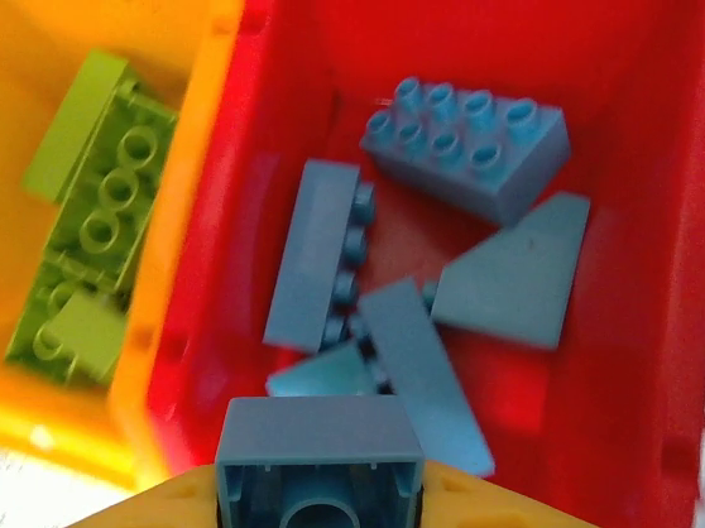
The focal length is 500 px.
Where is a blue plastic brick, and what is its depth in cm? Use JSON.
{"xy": [484, 152], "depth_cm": 14.7}
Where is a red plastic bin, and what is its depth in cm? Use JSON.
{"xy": [593, 423], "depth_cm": 13.0}
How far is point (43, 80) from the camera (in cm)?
19.2
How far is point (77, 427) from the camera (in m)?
0.17
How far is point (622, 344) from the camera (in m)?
0.12
